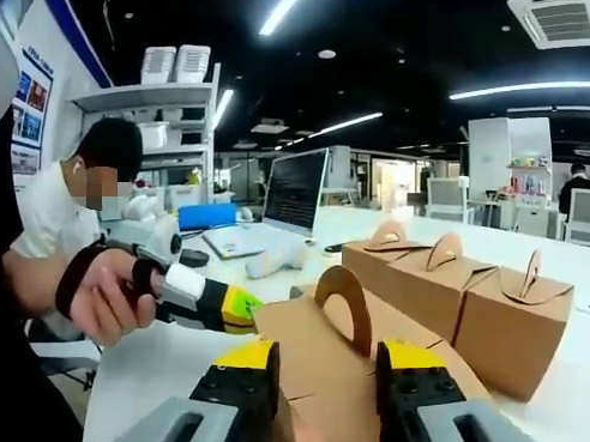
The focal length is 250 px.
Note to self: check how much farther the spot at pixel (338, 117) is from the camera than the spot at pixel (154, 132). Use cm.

296 cm.

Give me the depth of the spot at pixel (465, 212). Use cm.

217 cm.

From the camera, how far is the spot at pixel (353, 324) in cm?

12 cm.

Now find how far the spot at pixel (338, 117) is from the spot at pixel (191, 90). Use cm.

364 cm.

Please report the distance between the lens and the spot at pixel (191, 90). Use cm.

185 cm.

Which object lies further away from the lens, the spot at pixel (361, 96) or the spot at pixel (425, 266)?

The spot at pixel (361, 96).

